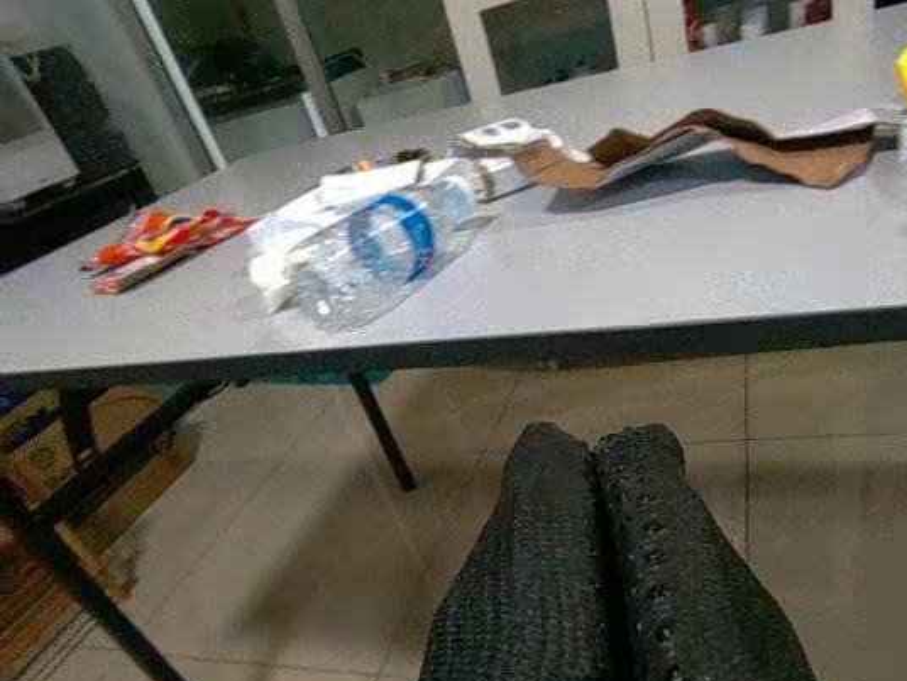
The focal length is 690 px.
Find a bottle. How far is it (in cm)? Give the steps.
Position in the image: (359, 266)
Edge pixels: (362, 206), (412, 290)
Size in the image = sqrt((412 - 362)^2 + (290 - 206)^2) = 98 px
Physical size ≈ 5.9 cm
Depth = focal length * physical size / size in the image = 690 * 5.9 / 98 = 41.5 cm
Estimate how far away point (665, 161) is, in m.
0.488
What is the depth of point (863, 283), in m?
0.290
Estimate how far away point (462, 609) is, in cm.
6.3
